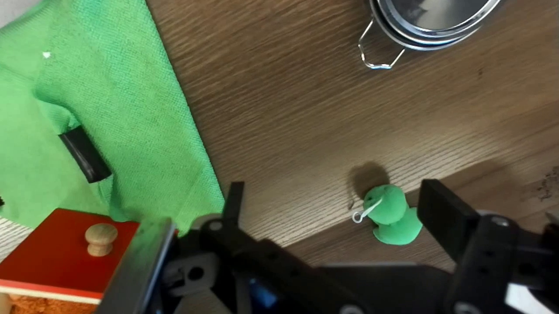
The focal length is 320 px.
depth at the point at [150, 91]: 26.5 cm.
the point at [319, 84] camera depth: 27.7 cm.
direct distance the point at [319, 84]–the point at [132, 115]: 16.2 cm.
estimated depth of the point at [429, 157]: 31.6 cm.
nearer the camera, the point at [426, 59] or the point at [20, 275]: The point at [20, 275].
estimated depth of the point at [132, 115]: 27.3 cm.
